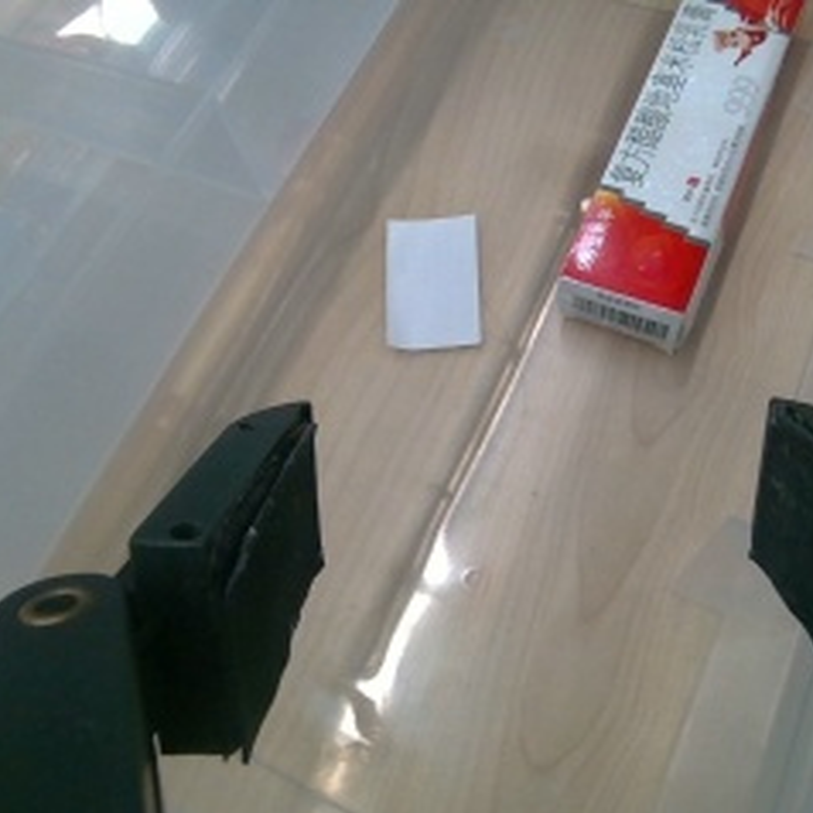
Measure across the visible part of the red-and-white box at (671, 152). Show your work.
Physical size ≈ 3.9 cm
Opposite edges: (623, 133), (737, 179)
Size in the image = √((737 − 623)² + (179 − 133)²) = 123 px
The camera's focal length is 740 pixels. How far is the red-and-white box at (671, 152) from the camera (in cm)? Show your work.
Depth = focal length × physical size / size in the image = 740 × 3.9 / 123 = 23.5 cm
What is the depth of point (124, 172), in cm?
30.1
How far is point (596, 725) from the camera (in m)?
0.204
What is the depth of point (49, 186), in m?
0.303
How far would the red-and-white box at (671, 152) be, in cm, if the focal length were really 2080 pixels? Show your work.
Depth = focal length × physical size / size in the image = 2080 × 3.9 / 123 = 66.0 cm
